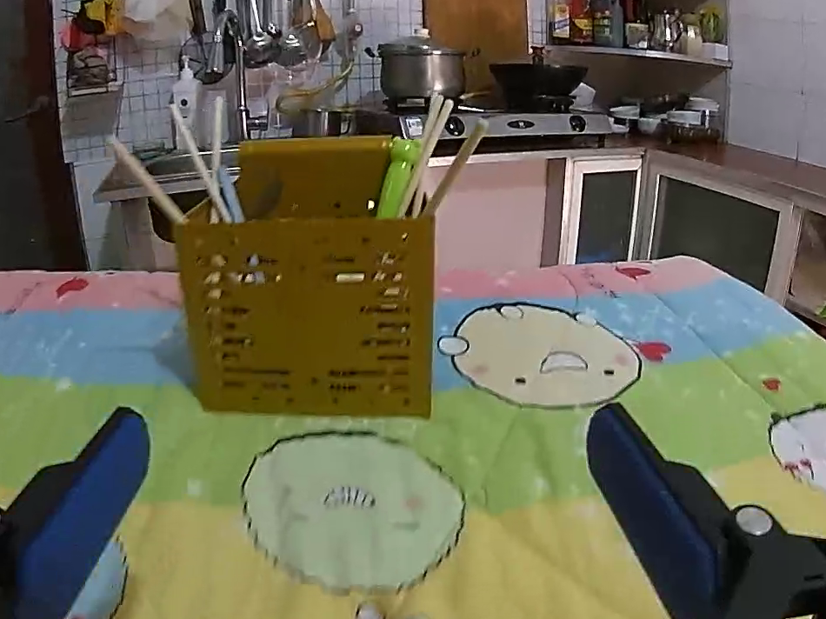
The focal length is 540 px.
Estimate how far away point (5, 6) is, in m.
1.264
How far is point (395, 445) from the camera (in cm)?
29.3
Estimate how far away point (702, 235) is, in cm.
131.0
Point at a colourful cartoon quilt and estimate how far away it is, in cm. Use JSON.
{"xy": [395, 612], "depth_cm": 18.7}
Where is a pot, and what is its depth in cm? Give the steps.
Location: (418, 70)
Edges: (381, 66), (463, 63)
Apparent size = √((463 - 381)² + (66 - 63)²) = 82 px
Physical size ≈ 22.3 cm
Distance from the camera = focal length · physical size / apparent size = 540 · 22.3 / 82 = 146.9 cm
